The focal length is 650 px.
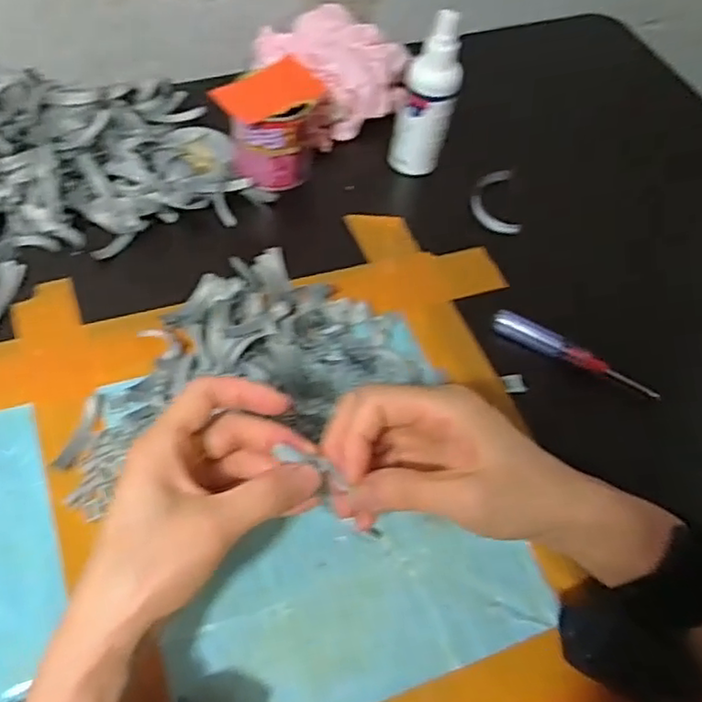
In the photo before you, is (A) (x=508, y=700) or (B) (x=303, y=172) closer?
(A) (x=508, y=700)

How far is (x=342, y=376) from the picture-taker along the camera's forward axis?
450mm

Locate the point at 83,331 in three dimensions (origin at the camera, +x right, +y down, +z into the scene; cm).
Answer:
(-18.8, -1.2, 43.7)

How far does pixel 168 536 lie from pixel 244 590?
0.108 m

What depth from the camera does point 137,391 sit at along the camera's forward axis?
414 millimetres

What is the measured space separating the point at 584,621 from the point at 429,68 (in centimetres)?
39.3

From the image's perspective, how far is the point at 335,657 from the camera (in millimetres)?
344

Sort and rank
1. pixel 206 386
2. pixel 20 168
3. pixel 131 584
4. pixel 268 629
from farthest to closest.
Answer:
pixel 20 168
pixel 268 629
pixel 206 386
pixel 131 584

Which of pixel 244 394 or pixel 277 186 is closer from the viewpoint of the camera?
pixel 244 394

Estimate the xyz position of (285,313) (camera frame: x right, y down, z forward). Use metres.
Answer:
(-0.048, -0.025, 0.456)

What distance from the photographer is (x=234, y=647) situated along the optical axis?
1.123 feet

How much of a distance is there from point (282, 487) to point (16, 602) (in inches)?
6.87

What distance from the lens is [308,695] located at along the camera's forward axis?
334 millimetres

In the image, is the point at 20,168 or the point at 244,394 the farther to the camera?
the point at 20,168

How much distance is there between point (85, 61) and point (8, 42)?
63 mm

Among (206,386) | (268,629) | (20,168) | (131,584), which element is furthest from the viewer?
(20,168)

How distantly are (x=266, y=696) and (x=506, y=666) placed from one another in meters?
0.127

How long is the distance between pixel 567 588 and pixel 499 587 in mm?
38

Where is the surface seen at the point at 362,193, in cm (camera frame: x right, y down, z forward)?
(0.7, -14.1, 60.0)

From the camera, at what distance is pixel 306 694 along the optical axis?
334mm

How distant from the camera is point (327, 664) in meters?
0.341

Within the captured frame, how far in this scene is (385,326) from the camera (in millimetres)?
477

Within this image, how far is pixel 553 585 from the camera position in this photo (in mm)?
393
